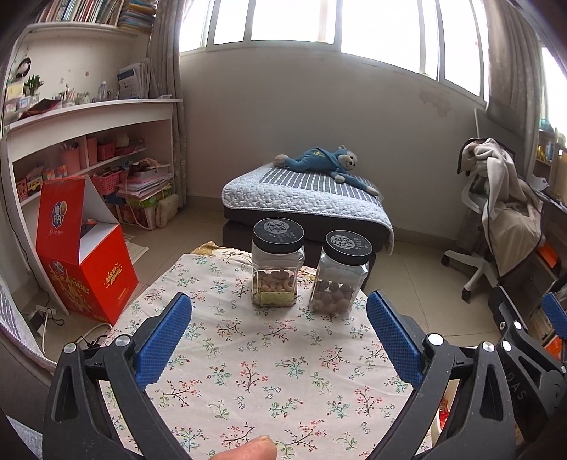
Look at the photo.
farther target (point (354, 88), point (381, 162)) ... point (381, 162)
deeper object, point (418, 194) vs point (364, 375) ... point (418, 194)
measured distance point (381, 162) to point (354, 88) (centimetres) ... 44.1
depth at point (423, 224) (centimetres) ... 120.0
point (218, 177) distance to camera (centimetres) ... 131.3
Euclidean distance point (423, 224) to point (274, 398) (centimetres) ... 136.2
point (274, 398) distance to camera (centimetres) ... 27.0
